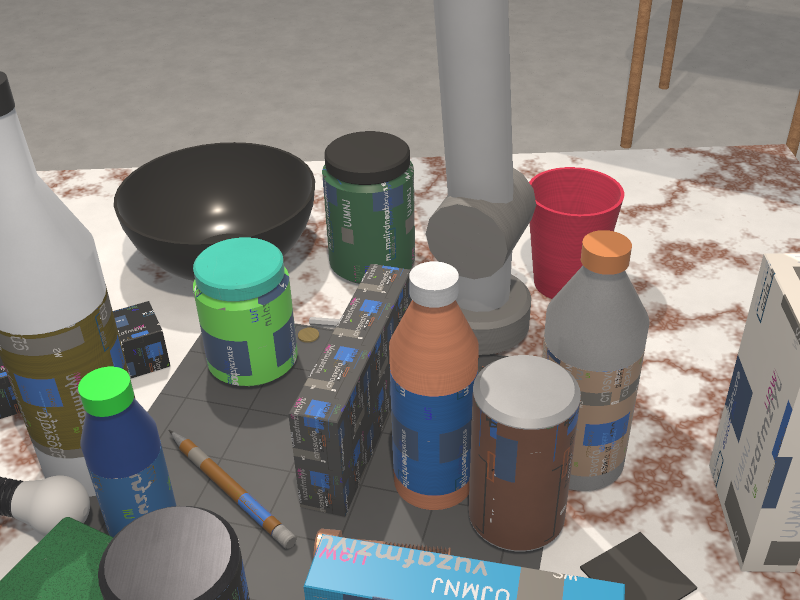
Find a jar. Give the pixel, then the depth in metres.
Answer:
(245, 311), 0.709 metres

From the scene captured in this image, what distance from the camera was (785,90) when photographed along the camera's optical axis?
2.587 meters

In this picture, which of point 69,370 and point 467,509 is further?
point 467,509

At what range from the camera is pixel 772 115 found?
2.468 m

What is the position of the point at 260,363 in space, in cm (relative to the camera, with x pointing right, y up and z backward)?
(-11.1, -5.0, -74.2)

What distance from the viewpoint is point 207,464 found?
680 millimetres

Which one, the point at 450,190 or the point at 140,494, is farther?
the point at 450,190

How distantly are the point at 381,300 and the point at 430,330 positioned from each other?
0.130 meters

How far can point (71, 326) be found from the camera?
588 mm

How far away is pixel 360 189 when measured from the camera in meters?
0.807

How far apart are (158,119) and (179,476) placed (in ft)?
6.564

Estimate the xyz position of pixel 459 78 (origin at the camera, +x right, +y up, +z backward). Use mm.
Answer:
(42, 156, -660)

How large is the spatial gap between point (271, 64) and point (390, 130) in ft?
1.879

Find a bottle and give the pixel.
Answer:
(599, 354)

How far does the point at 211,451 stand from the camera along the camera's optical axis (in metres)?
0.704

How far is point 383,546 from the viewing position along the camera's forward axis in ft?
1.881

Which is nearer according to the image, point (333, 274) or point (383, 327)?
point (383, 327)

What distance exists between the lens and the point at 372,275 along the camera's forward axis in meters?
0.723

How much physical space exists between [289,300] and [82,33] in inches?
103.45
